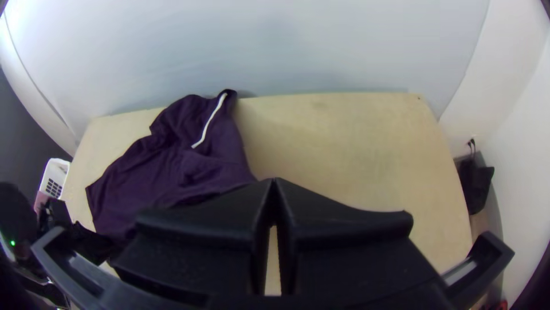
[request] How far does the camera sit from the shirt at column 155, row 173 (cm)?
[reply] 36.9 cm.
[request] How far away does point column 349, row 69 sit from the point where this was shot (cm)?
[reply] That's 47.5 cm.
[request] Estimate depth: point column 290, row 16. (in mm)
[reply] Depth: 368 mm.
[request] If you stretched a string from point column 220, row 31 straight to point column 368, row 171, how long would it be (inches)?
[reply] I get 16.8 in.
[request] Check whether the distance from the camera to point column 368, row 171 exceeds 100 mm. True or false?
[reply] true
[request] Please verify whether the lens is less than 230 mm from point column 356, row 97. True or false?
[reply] false
